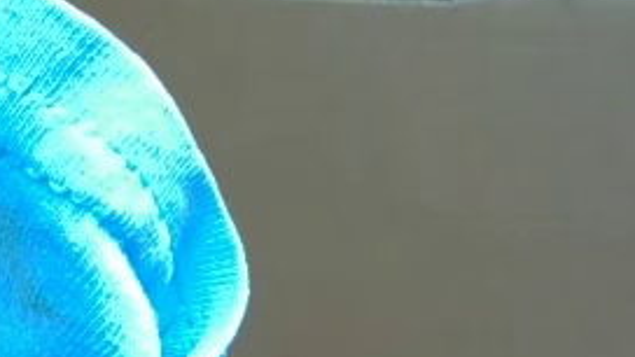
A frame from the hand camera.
Taking depth into account, the spot at pixel [316, 78] and the spot at pixel [367, 40] are 1.9 in apart.
As the crow flies, the spot at pixel [227, 148] to the spot at pixel [38, 348] is 21.6 in.
Between the spot at pixel [316, 78] and the spot at pixel [5, 302], the nearer to the camera turns out to be the spot at pixel [5, 302].
Looking through the camera, the spot at pixel [288, 276] is about 25.9 in away.
Between the spot at pixel [227, 148] and the spot at pixel [38, 348], the nearer to the camera turns out to be the spot at pixel [38, 348].
Seen from the camera, the spot at pixel [405, 271] lies at a depth of 25.5 in.
The spot at pixel [288, 276] and the spot at pixel [405, 271] are 3.8 in apart.
From the lens, the spot at pixel [367, 40] is about 23.0 in away.
